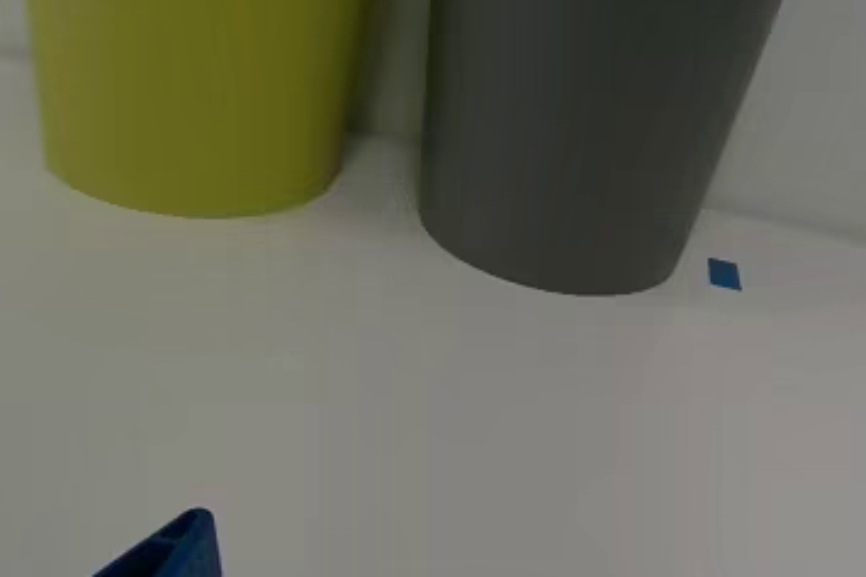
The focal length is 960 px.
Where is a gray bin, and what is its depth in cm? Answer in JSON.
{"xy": [589, 40], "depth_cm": 43.8}
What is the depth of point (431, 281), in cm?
49.1
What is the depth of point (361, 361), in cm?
41.1
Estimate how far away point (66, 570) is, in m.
0.28
